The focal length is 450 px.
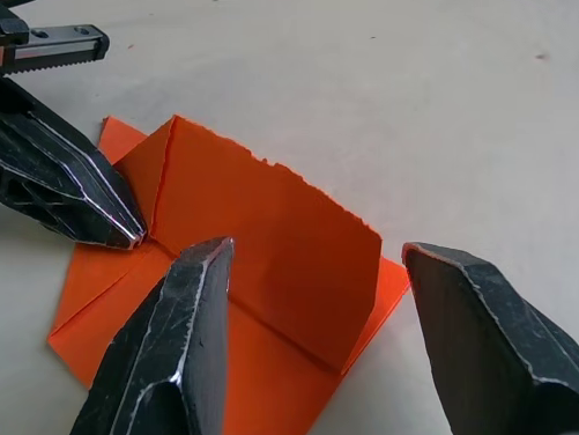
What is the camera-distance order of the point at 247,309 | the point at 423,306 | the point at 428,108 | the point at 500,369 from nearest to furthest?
the point at 500,369
the point at 423,306
the point at 247,309
the point at 428,108

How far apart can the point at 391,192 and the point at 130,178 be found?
8.3cm

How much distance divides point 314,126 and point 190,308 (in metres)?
0.11

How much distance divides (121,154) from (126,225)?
0.152ft

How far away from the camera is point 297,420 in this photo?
103mm

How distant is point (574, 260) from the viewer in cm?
11.6

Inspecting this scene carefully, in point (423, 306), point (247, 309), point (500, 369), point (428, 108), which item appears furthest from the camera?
point (428, 108)

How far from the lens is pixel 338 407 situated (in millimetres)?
103

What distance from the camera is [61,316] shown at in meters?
0.13

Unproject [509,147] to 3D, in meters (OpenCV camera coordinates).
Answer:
(0.073, -0.023, 0.147)

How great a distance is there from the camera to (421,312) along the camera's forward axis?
0.10 metres

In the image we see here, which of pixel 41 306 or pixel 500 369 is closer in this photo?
pixel 500 369

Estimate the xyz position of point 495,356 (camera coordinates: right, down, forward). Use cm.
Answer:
(3.0, 2.0, 6.6)

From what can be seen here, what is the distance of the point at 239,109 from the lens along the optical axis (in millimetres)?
182

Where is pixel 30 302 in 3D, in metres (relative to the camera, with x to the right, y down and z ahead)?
(-0.076, 0.025, 0.132)

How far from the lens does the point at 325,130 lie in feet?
0.54

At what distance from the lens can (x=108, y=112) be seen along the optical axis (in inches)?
7.67

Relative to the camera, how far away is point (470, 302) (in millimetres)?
73

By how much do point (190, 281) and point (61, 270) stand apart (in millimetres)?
83

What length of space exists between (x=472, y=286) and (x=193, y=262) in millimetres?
48

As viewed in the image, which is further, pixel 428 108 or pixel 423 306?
pixel 428 108

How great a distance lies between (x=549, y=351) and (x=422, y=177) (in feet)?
0.29

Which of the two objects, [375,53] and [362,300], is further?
[375,53]
